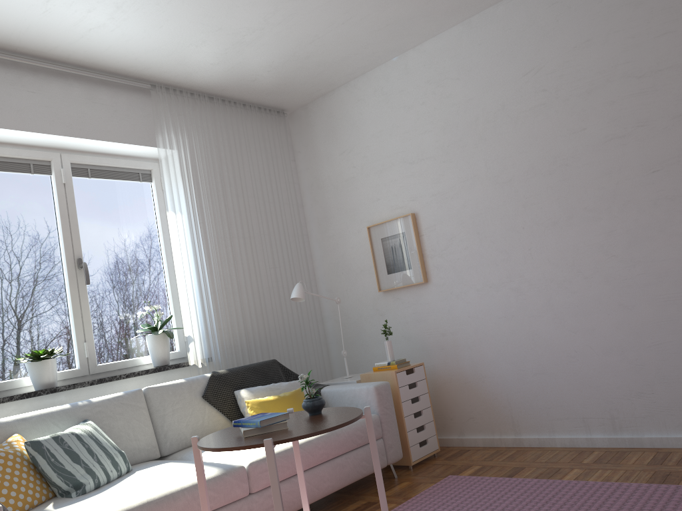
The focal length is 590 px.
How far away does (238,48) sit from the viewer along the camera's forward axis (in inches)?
154

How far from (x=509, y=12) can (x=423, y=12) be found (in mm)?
556

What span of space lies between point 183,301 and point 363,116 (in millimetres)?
2014

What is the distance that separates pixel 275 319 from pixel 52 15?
2471 millimetres

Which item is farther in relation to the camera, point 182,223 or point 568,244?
point 182,223

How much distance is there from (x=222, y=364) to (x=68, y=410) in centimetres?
123

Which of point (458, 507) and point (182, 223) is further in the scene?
point (182, 223)

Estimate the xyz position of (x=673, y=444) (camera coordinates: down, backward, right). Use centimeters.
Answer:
(100, -331, 186)

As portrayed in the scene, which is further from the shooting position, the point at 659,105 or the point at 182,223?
the point at 182,223

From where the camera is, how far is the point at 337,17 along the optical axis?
3.73m

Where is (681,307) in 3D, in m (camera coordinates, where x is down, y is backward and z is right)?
(0.23, -3.27, 1.89)

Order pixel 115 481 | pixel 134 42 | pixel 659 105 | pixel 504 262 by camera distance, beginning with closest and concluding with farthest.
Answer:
1. pixel 115 481
2. pixel 659 105
3. pixel 134 42
4. pixel 504 262

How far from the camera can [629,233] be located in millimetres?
3434

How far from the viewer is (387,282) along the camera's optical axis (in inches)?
179

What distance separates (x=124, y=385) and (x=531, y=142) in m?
2.98

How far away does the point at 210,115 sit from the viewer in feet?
14.6

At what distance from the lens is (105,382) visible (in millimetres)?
3522

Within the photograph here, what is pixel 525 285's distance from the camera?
3861mm

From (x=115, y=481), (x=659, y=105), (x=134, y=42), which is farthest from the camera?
(x=134, y=42)

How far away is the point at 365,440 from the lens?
3.47m

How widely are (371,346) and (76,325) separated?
85.6 inches

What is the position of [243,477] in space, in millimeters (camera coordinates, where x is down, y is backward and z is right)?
(1001, -2790, -461)

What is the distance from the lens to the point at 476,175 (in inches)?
160
